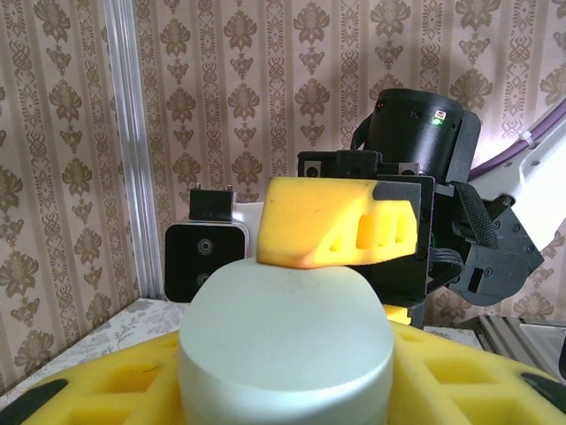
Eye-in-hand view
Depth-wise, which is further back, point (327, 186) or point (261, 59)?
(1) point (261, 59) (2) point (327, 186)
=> 1
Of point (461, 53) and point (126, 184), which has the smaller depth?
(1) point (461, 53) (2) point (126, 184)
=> 1
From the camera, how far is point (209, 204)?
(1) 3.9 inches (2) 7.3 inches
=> 2
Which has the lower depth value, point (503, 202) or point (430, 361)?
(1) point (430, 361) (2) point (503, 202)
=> 1
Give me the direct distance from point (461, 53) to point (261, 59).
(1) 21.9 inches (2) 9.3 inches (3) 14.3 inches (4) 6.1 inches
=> 3
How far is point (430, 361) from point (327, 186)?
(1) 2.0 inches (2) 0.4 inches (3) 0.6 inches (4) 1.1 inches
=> 1
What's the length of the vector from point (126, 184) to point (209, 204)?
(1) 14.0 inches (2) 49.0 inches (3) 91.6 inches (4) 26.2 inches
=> 4
